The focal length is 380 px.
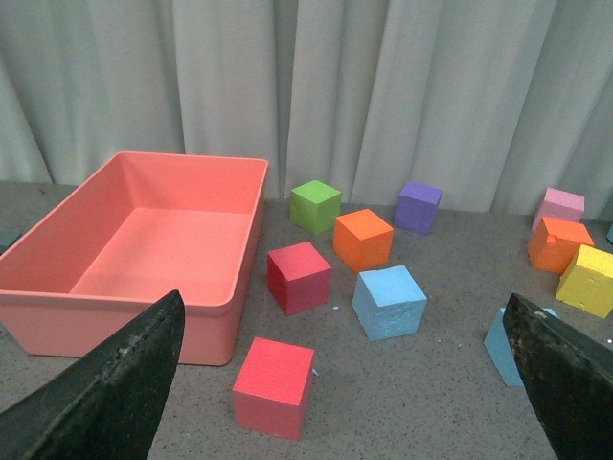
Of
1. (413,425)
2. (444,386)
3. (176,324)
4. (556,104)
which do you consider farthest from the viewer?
(556,104)

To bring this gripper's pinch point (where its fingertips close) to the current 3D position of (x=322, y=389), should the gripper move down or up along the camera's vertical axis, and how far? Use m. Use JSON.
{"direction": "down", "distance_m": 0.142}

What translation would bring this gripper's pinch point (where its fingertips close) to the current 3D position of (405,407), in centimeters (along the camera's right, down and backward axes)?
(9.1, 15.6, -28.3)

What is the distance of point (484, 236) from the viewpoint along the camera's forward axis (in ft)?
2.178

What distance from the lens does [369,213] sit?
0.582 meters

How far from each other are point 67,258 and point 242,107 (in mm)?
352

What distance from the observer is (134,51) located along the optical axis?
597 millimetres

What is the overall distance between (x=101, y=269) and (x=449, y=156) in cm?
58.7

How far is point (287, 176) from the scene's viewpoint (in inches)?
27.52

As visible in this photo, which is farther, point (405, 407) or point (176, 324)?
point (405, 407)

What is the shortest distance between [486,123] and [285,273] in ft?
1.415

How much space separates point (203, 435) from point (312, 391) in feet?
0.371

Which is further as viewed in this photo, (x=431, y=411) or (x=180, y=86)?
(x=180, y=86)

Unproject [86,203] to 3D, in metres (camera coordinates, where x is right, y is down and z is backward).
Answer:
(-0.303, -0.044, -0.524)

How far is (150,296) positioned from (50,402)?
0.462 metres

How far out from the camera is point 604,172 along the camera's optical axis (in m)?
0.679

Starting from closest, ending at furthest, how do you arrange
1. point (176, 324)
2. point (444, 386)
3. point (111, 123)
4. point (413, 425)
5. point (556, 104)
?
point (176, 324) < point (413, 425) < point (444, 386) < point (556, 104) < point (111, 123)

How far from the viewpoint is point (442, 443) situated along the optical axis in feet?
1.171

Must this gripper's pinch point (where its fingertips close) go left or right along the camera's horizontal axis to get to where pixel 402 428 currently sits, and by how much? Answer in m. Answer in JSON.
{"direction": "right", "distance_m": 0.083}

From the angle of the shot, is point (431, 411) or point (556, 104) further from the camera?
point (556, 104)

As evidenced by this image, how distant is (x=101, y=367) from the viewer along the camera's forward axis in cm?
7.0

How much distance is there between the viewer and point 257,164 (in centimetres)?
62.1

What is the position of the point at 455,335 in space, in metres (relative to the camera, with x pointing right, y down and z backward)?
(0.183, 0.123, -0.467)

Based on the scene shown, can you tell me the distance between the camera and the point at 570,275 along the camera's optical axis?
509mm

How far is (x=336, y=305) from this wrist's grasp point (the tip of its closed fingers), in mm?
407

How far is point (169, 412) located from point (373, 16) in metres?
0.592

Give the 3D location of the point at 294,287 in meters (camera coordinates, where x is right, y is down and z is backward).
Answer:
(-0.014, 0.061, -0.454)
